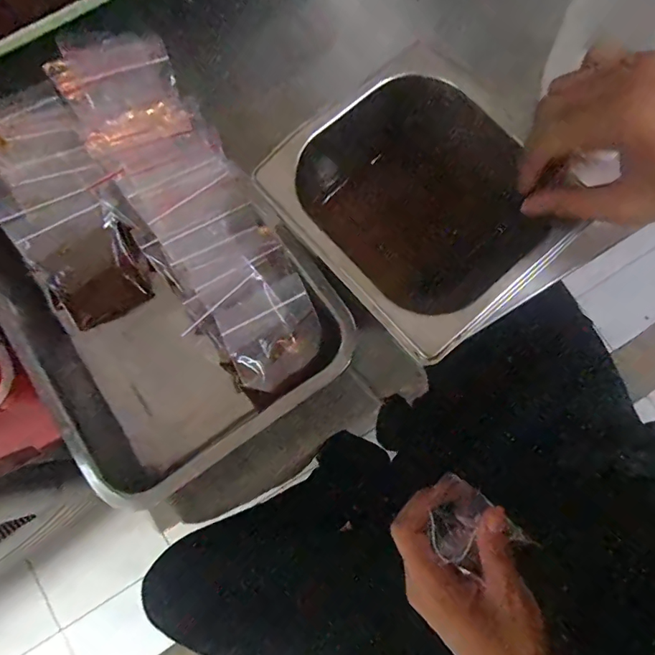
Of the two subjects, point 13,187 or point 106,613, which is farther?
point 106,613

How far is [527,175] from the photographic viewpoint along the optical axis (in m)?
0.293

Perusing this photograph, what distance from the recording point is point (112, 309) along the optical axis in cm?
38.6

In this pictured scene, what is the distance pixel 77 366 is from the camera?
1.190 feet

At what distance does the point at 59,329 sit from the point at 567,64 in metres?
0.448

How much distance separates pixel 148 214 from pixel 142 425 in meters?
0.160

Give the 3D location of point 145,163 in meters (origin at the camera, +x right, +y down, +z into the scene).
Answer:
(-0.132, -0.119, 0.352)

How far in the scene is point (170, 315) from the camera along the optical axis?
0.401 metres

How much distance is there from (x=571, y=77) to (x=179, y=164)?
0.263 metres

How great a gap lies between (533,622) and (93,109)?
472 mm

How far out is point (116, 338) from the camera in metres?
0.384

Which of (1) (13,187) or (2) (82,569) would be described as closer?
(1) (13,187)

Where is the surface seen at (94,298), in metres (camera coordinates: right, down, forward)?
(-0.184, -0.022, 0.382)

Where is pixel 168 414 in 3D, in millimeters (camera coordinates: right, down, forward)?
(-126, 69, 378)

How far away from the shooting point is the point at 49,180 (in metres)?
0.374

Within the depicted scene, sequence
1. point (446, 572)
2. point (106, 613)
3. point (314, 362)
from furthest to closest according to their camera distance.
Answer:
point (106, 613) > point (314, 362) > point (446, 572)

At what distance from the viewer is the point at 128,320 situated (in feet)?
1.282

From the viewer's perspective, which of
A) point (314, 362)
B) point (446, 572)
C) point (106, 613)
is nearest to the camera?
point (446, 572)

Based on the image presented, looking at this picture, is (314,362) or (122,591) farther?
(122,591)

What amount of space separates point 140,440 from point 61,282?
137 millimetres

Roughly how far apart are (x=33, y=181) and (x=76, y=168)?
3.3 centimetres

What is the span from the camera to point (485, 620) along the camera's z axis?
0.278 metres

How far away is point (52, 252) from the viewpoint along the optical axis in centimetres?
37.6
